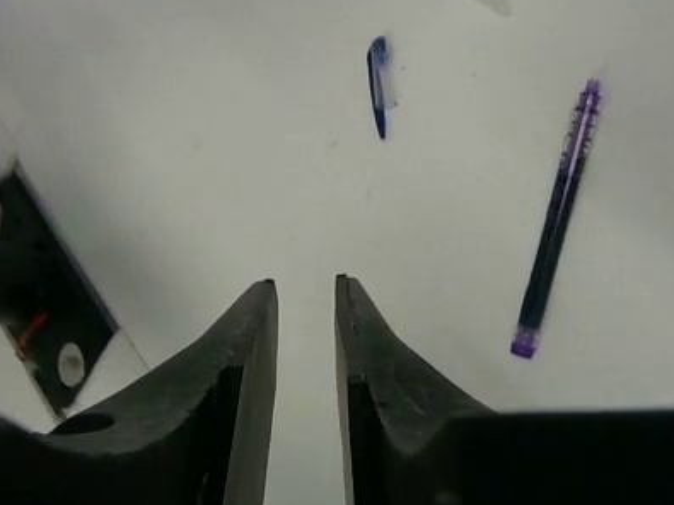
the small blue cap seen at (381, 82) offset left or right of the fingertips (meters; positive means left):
-0.032
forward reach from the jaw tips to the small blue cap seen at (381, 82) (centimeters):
18.1
